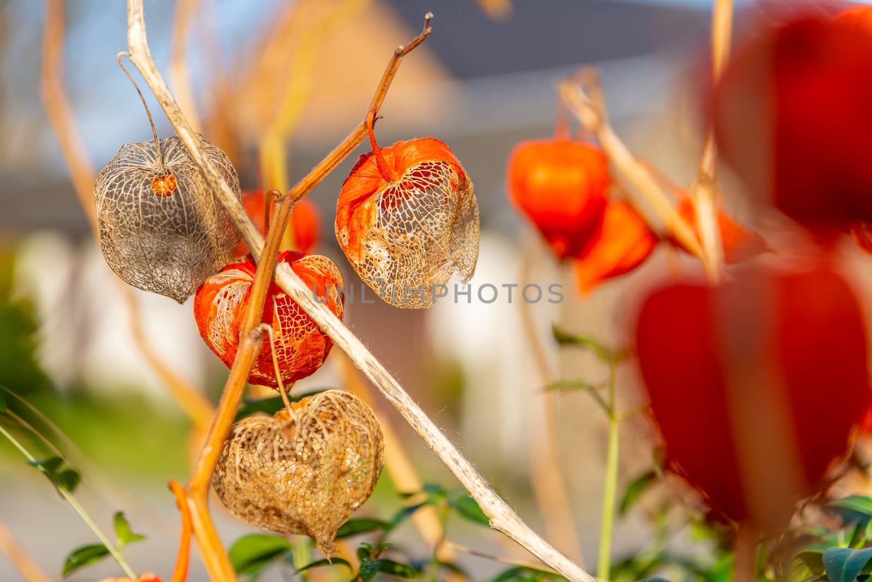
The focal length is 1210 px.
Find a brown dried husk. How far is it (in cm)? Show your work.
Position in the image: (303, 467)
Opposite edges: (220, 500), (381, 432)
Apparent size = √((381 − 220)² + (500 − 432)²) = 175 px
True size ≈ 4.7 cm
Depth = focal length × true size / apparent size = 1210 × 4.7 / 175 = 32.5 cm
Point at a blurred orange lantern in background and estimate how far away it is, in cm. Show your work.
Position in the image: (560, 190)
Opposite edges: (540, 139), (583, 248)
Apparent size = √((583 − 540)² + (248 − 139)²) = 117 px
True size ≈ 5.3 cm
Depth = focal length × true size / apparent size = 1210 × 5.3 / 117 = 54.8 cm
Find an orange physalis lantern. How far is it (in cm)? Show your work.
Position in the image: (409, 220)
Opposite edges: (404, 141), (414, 307)
Apparent size = √((414 − 404)² + (307 − 141)²) = 166 px
True size ≈ 4.8 cm
Depth = focal length × true size / apparent size = 1210 × 4.8 / 166 = 35.0 cm
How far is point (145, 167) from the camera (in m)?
0.351
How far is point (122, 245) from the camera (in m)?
0.348
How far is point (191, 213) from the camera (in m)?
0.342
